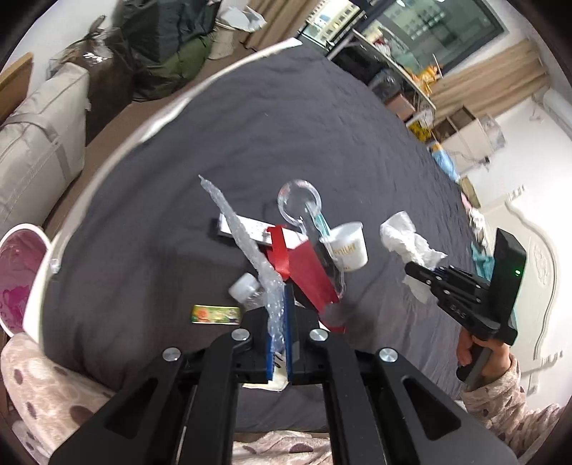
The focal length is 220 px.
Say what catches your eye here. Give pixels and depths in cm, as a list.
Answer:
- white cap [245,288]: 21.8 cm
- dark grey bed cover [322,118]: 50.9 cm
- paper cup [349,247]: 30.0 cm

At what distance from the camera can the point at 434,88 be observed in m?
1.34

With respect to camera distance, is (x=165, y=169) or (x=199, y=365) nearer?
(x=199, y=365)

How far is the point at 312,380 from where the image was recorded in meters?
0.06

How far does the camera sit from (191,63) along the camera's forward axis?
2.544ft

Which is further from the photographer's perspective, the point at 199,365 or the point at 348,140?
the point at 348,140

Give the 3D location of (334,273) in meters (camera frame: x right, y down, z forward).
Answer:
(0.079, 0.051, 0.332)

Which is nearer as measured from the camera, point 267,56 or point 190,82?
point 267,56

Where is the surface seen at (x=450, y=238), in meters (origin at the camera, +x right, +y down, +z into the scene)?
(0.764, -0.010, 0.790)

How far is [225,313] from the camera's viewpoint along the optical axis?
0.23 m

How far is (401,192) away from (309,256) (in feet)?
1.59

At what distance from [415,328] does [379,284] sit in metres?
0.18

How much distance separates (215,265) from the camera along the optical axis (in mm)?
242

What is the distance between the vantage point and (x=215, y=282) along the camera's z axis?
234 mm

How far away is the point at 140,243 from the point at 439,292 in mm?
320

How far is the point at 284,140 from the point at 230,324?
0.33 metres

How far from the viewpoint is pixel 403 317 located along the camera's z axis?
1.291 ft

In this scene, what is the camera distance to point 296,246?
29.0cm
